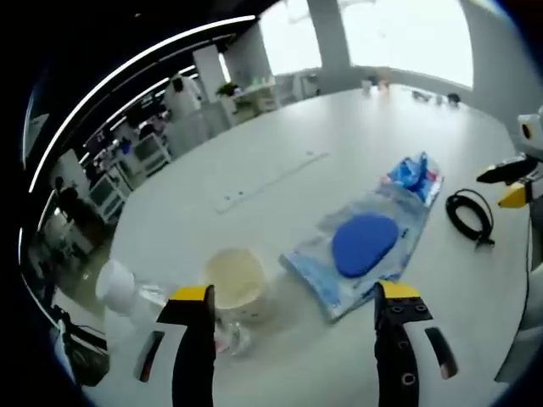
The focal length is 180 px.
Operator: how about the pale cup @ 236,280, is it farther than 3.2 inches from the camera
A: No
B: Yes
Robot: B: Yes
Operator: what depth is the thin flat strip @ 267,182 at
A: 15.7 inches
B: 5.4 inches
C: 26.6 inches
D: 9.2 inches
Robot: A: 15.7 inches
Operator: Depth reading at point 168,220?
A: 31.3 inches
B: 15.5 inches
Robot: B: 15.5 inches
